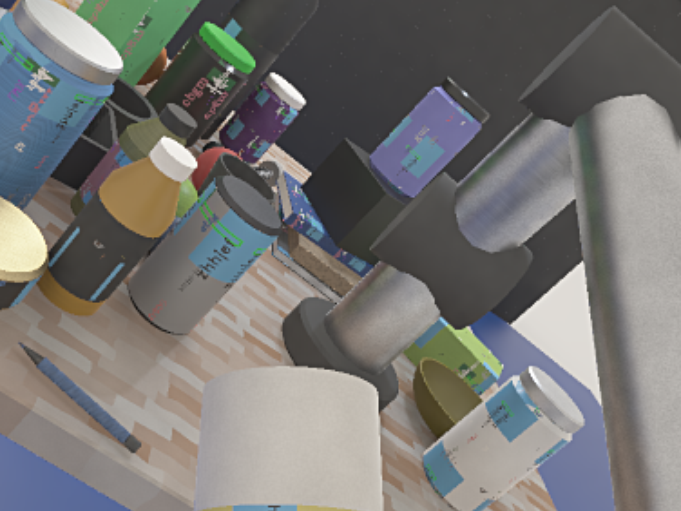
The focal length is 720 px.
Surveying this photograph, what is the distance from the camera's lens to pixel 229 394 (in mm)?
224

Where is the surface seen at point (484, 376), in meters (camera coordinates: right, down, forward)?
(0.172, 0.145, 0.895)

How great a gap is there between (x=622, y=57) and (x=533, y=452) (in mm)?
347

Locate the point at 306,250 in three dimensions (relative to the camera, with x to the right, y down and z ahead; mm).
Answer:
(-41, -6, 850)

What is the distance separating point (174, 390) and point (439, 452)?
0.990 feet

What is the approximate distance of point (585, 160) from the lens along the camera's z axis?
550 mm

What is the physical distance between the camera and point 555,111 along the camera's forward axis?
58.2cm

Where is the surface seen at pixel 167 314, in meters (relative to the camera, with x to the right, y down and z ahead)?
(-0.134, 0.046, 0.545)

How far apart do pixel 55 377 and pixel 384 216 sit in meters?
0.522

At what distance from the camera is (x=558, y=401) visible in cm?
67.1

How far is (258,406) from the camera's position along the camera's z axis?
217 millimetres

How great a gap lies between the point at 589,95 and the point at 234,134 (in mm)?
568

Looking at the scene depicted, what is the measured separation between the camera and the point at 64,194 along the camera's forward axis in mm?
599

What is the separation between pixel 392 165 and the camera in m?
0.887

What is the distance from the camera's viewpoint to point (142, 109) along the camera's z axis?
771mm

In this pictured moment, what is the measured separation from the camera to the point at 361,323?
681 millimetres
